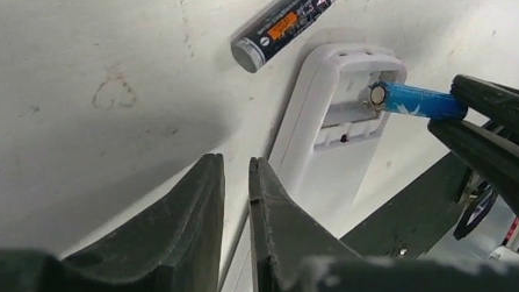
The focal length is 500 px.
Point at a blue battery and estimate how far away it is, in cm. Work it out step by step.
Location: (395, 98)
Endpoints: (367, 93), (466, 109)
Size in the image = sqrt((466 - 367)**2 + (109 - 93)**2) = 100 px
Physical size ~ 3.7 cm
Distance from the camera = focal length * physical size / size in the image = 500 * 3.7 / 100 = 18.5 cm
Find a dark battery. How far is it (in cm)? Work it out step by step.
Location: (295, 13)
Endpoints: (279, 2), (303, 31)
Size in the image = sqrt((303 - 279)**2 + (31 - 2)**2) = 38 px
Physical size ~ 1.1 cm
Distance from the camera = focal length * physical size / size in the image = 500 * 1.1 / 38 = 14.5 cm
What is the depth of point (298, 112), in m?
0.172
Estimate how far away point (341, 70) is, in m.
0.165
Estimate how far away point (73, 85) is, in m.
0.113
